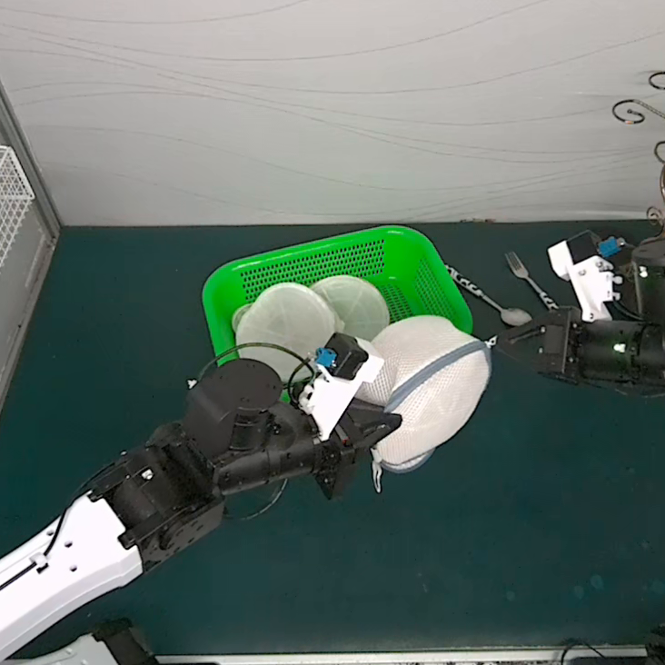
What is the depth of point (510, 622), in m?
0.811
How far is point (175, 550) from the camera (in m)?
0.522
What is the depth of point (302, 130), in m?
1.120
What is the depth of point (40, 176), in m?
1.167
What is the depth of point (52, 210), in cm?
122.1
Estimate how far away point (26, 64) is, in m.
1.002
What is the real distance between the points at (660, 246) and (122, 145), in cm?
89.0
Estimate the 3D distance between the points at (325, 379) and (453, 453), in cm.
26.7
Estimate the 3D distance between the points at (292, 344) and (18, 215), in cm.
42.3
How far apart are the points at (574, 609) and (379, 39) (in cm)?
81.2
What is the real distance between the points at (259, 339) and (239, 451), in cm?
49.8
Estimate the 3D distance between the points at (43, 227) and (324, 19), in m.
0.656
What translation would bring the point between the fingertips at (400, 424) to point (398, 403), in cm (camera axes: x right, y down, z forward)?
-0.3, -2.4, -1.7
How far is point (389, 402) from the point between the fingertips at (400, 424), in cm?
3.2
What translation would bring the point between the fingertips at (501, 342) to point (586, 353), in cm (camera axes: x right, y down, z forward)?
5.6, 0.3, -9.6
